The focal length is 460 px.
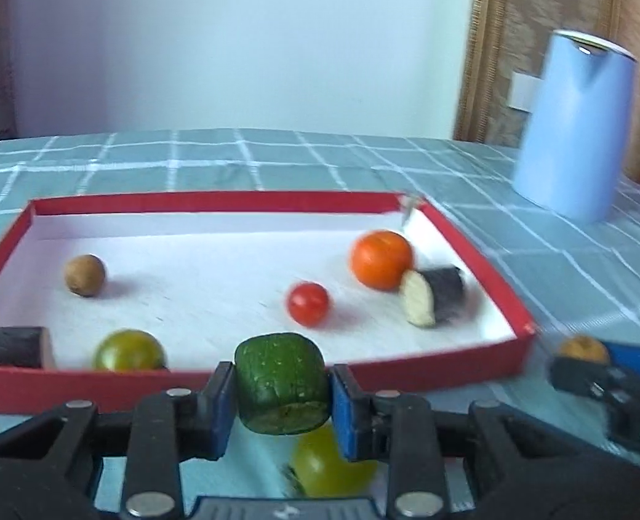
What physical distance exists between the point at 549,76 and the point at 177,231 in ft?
1.588

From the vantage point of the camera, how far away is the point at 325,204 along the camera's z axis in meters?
0.369

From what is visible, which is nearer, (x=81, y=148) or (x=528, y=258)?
(x=528, y=258)

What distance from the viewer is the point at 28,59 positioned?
1.002 metres

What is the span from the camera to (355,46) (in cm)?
104.6

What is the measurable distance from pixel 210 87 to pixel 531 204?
85.8cm

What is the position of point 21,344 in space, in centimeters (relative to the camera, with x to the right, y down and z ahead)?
(-13.2, 3.8, 17.1)

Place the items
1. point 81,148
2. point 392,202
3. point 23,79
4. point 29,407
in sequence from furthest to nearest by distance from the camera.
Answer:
1. point 23,79
2. point 81,148
3. point 392,202
4. point 29,407

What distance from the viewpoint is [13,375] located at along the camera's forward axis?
0.520ft

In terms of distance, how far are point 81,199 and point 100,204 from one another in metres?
0.016

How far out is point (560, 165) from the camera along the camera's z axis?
19.93 inches

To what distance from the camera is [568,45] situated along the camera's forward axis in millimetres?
455

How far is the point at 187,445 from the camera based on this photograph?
0.093 meters

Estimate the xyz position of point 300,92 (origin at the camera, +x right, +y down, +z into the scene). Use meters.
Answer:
(-0.046, -0.423, 1.101)

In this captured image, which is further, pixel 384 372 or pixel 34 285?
pixel 34 285

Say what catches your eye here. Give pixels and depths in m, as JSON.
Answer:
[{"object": "red cherry tomato", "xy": [308, 303], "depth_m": 0.260}, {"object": "brown longan", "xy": [85, 276], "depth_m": 0.250}, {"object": "green tomato", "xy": [130, 351], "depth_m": 0.187}, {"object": "green cucumber chunk", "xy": [280, 391], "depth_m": 0.127}, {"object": "tray", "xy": [104, 391], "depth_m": 0.174}]

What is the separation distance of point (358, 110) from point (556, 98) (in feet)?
2.250

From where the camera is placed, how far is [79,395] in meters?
0.172
